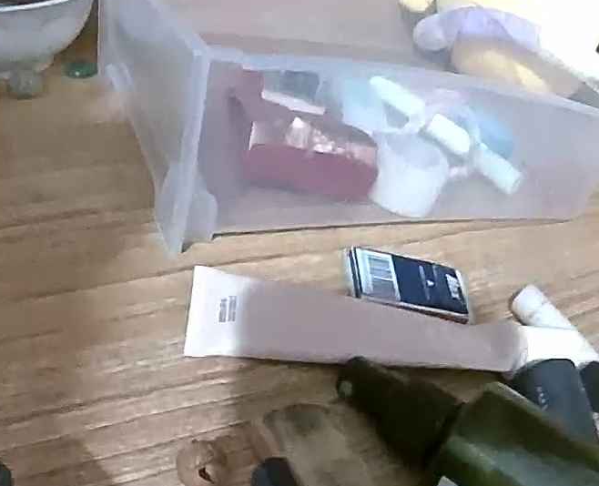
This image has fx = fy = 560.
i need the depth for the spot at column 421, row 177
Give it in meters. Approx. 0.231 m
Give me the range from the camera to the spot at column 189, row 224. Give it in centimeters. Approx. 19.5 cm
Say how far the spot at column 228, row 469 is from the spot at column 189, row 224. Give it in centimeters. Approx. 8.9 cm
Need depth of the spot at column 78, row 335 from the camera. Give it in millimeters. Approx. 159 mm
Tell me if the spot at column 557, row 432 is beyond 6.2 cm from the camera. Yes
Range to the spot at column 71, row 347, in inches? Approx. 6.1 in
